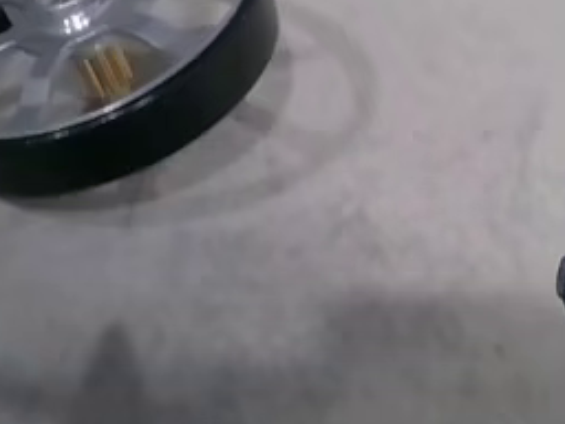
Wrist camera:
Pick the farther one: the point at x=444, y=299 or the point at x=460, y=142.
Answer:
the point at x=460, y=142
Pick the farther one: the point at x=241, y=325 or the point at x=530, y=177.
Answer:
the point at x=530, y=177
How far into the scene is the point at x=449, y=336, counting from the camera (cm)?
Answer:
15.8cm
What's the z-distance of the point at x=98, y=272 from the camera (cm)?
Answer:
16.7cm
